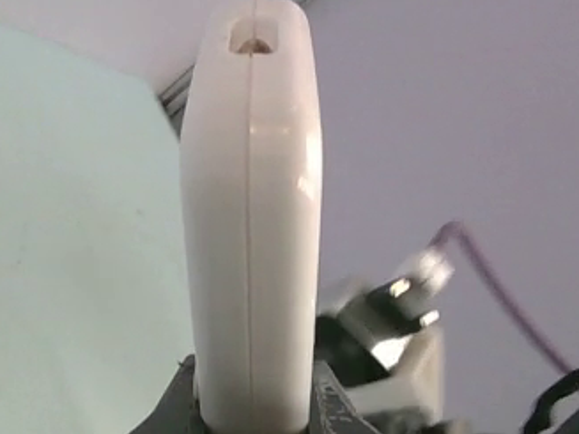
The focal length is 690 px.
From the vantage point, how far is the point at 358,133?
893 mm

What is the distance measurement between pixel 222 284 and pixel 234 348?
0.010 metres

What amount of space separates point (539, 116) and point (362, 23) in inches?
10.01

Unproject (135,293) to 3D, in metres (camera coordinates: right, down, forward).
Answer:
(-0.145, 0.072, 0.644)

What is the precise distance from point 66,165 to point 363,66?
408 millimetres

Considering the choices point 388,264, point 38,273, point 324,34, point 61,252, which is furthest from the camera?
point 324,34

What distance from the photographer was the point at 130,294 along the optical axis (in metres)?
0.637

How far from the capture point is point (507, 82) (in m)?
0.819

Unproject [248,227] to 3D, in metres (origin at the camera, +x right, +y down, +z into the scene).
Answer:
(-0.005, 0.001, 0.085)

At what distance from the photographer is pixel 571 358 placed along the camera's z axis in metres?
0.761

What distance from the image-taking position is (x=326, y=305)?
29.5cm

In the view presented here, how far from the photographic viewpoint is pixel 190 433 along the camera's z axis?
0.325 ft

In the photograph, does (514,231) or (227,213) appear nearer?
(227,213)

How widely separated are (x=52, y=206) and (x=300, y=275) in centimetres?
57.3

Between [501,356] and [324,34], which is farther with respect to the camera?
[324,34]

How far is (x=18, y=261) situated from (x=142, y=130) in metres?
0.356

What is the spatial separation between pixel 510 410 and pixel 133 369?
1.466 ft

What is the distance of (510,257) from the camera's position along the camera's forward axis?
79.8 cm

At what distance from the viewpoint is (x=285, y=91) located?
88 millimetres

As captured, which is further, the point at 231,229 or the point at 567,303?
the point at 567,303

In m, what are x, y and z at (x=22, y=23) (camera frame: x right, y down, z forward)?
(-0.282, -0.202, 0.734)

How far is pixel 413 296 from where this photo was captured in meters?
0.291

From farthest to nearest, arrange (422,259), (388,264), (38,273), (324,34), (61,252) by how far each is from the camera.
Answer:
(324,34)
(388,264)
(61,252)
(38,273)
(422,259)
